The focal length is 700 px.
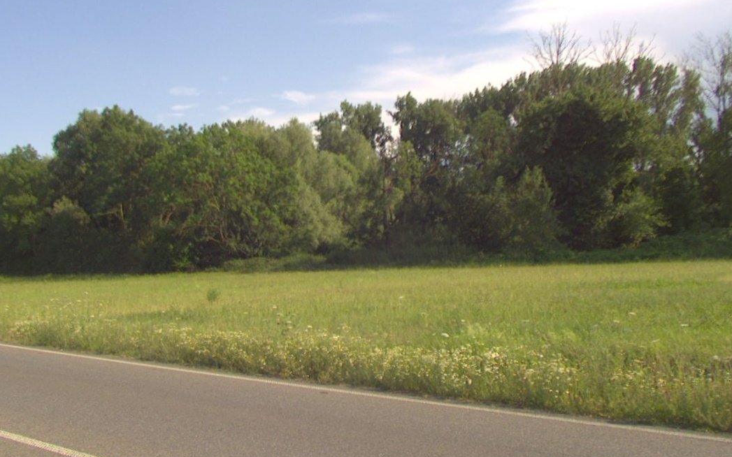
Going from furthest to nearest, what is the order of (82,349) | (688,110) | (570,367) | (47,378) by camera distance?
(688,110) → (82,349) → (47,378) → (570,367)

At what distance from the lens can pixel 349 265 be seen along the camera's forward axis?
53.7m

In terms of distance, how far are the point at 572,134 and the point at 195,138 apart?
31.2m

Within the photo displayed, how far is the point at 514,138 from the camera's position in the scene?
55.5 m

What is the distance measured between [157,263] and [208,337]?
55852mm

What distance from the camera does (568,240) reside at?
53.5 m

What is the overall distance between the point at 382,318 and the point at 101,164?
2564 inches

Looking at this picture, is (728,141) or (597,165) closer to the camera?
(728,141)

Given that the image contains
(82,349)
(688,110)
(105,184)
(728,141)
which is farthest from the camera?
(105,184)

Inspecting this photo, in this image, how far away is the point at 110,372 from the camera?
10121 mm

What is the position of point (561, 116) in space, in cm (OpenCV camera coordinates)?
(1371, -768, 5196)

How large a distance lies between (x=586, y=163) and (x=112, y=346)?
147 ft

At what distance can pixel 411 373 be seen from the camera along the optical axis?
28.7 feet

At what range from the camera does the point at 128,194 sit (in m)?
70.5

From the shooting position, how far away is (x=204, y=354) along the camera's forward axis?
1106cm

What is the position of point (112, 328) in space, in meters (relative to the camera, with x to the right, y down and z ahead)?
(-5.25, 1.99, 13.90)

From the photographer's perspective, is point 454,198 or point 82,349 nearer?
point 82,349

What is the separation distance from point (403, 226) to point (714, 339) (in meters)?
47.6

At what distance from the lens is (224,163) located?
203 ft

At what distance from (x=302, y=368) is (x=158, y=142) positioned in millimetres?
64646

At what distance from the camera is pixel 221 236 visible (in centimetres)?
6407

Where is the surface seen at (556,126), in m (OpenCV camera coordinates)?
(13.60, -7.13, 52.68)

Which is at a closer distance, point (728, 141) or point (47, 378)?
point (47, 378)
